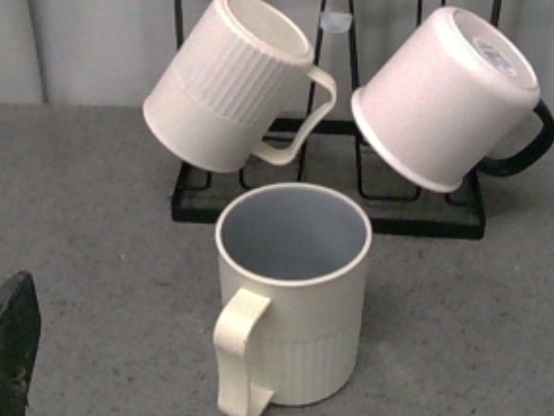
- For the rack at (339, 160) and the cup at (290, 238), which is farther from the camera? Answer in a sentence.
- Comparing the rack at (339, 160) with the cup at (290, 238), the object at greater depth is the rack.
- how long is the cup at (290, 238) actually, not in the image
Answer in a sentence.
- The actual length of the cup at (290, 238) is close to 121 millimeters.
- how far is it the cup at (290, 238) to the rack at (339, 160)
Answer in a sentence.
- distance from the cup at (290, 238) to the rack at (339, 160) is roughly 184 millimeters
